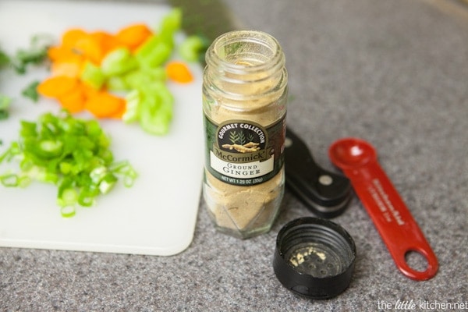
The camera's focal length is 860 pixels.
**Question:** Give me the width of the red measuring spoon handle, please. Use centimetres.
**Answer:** 1.9

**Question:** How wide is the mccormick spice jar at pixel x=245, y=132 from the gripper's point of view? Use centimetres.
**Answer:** 3.8

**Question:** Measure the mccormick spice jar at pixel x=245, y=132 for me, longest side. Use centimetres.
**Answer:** 10.0

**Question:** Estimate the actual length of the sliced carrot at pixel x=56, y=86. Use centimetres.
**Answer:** 2.5

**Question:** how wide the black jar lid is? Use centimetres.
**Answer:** 4.4

